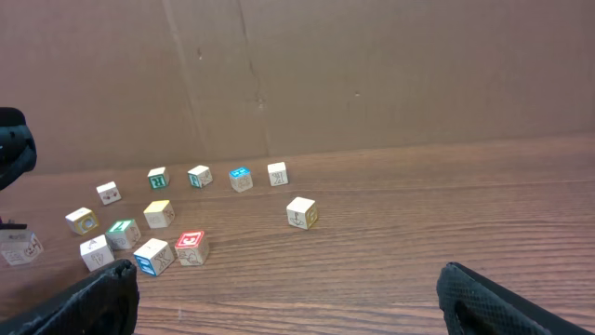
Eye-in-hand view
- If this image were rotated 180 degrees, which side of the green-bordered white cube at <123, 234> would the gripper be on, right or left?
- Left.
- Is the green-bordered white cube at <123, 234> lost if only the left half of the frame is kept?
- No.
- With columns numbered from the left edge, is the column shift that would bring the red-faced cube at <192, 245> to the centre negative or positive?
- Positive.
